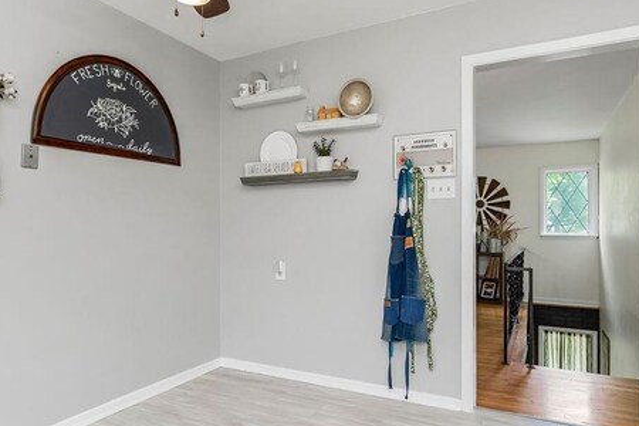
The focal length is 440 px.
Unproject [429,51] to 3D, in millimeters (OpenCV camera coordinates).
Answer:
(725, -1063, 2939)

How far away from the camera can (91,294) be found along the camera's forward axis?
267 centimetres

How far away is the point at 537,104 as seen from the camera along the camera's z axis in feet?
16.3

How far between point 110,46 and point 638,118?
4237 mm

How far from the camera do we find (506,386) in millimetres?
3181

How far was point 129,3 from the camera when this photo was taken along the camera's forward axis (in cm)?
278

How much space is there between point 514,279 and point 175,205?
13.5 ft

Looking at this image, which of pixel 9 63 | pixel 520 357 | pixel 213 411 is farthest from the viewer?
pixel 520 357

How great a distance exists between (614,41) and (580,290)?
574 cm

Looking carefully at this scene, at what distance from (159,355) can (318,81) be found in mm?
2291

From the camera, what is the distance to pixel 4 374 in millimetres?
2224

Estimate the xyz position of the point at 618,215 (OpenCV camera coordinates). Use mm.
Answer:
(3390, 25, 5047)

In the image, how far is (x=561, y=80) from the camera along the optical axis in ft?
13.7

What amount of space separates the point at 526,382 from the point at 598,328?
453 cm

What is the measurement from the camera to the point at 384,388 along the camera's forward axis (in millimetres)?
3023

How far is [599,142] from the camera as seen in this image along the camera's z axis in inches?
274

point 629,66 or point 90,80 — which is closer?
point 90,80

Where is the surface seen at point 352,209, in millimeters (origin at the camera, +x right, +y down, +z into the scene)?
(237, -25, 3168)

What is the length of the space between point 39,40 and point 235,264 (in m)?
2.02

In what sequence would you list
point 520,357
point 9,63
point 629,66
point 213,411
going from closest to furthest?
point 9,63 → point 213,411 → point 629,66 → point 520,357

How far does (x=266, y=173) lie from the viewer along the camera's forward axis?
338cm

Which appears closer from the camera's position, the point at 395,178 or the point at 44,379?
the point at 44,379
